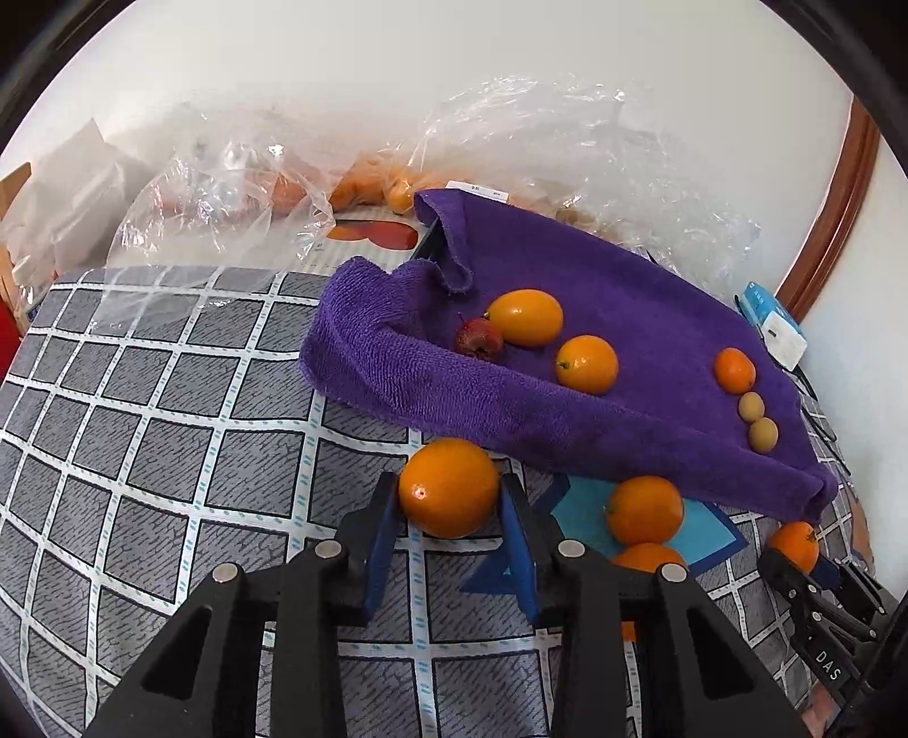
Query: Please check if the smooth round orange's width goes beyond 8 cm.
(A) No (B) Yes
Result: (A) No
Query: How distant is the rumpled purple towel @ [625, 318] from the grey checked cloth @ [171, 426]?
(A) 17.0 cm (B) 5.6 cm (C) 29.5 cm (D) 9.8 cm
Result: (C) 29.5 cm
